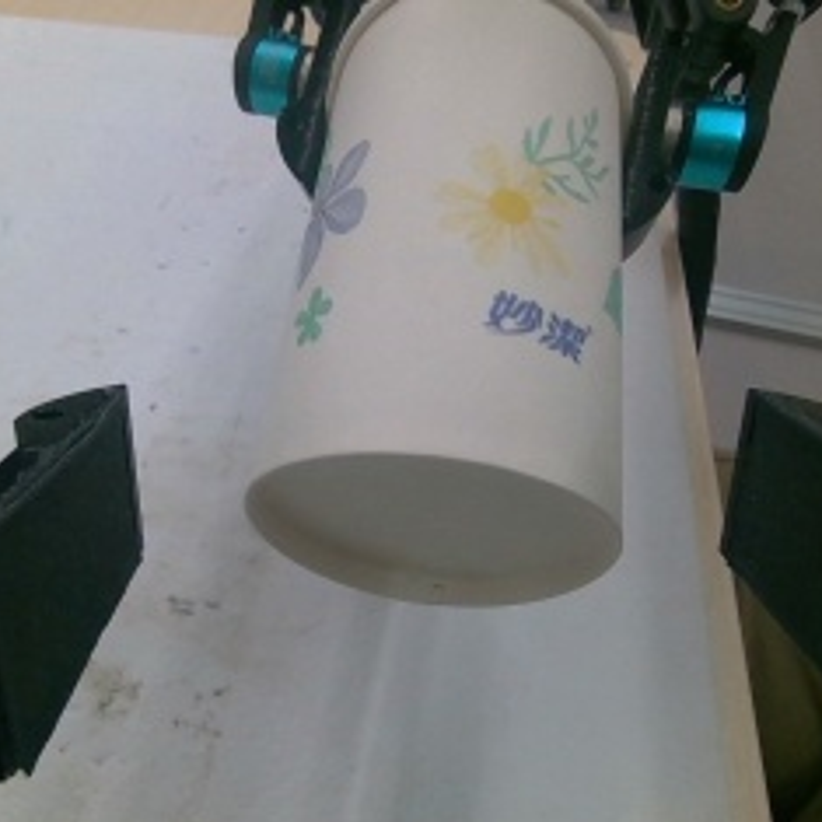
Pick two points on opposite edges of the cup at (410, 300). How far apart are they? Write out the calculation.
Actual size: about 4.7 cm
Edges: (295, 299), (620, 304)
Apparent size = sqrt((620 - 295)^2 + (304 - 299)^2) = 325 px
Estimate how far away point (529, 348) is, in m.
0.095
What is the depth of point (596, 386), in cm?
10.0
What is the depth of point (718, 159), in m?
0.138
